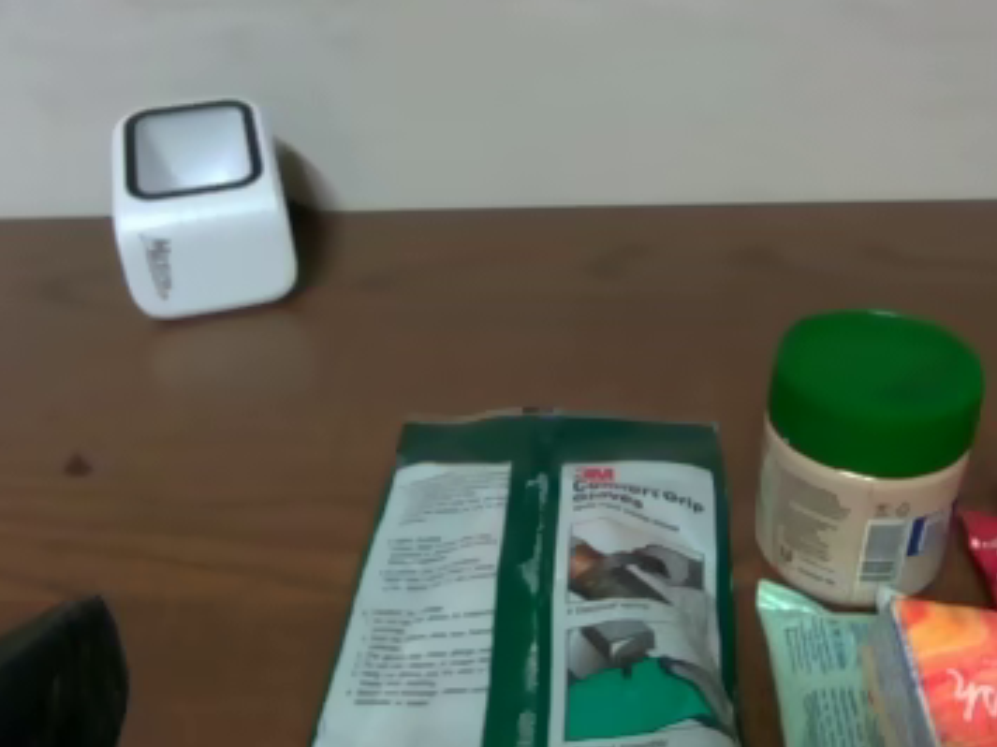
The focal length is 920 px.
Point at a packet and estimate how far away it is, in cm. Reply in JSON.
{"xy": [529, 717], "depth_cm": 26.4}
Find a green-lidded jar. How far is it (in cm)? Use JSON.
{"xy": [877, 374], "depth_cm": 28.9}
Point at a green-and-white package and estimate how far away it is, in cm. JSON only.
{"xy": [815, 636], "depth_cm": 27.8}
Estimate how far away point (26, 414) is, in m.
0.430
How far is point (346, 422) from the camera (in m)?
0.418
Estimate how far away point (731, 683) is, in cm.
28.2
